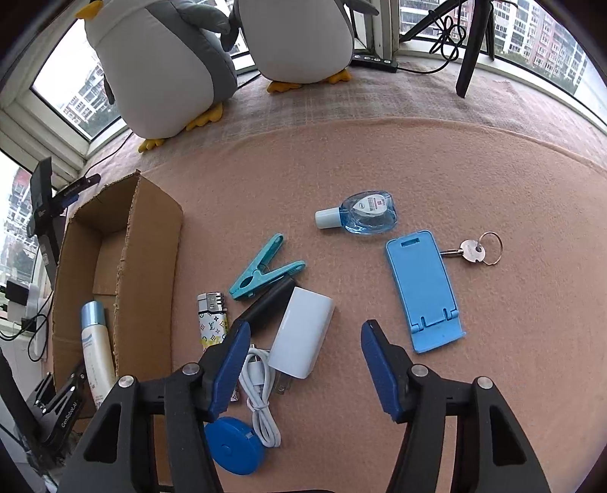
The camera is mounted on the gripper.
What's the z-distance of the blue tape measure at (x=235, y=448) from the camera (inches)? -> Roughly 4.5in from the viewpoint.
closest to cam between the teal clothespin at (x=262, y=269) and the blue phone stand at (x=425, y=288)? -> Closer: the blue phone stand
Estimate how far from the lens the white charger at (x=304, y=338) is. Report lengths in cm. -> About 11.7cm from the camera.
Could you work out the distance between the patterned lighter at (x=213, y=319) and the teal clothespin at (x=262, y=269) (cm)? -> Approximately 5.0cm.
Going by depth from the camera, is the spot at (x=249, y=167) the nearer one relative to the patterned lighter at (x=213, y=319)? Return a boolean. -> false
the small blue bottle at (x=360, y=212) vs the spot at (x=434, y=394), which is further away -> The small blue bottle at (x=360, y=212) sits farther back.
